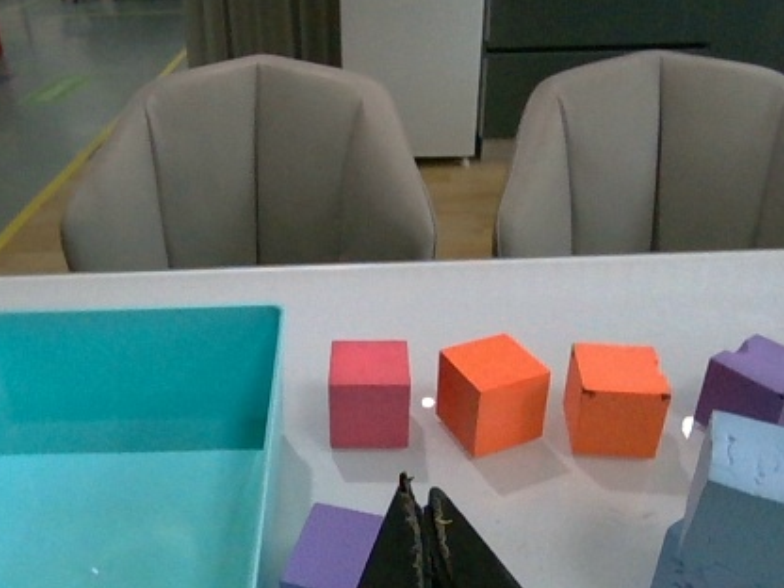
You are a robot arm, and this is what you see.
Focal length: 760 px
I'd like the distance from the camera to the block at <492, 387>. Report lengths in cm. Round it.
Roughly 53 cm.
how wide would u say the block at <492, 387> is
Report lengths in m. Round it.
My estimate is 0.09 m.
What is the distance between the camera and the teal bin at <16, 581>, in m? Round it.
0.47 m or so.
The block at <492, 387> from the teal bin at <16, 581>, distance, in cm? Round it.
~34 cm
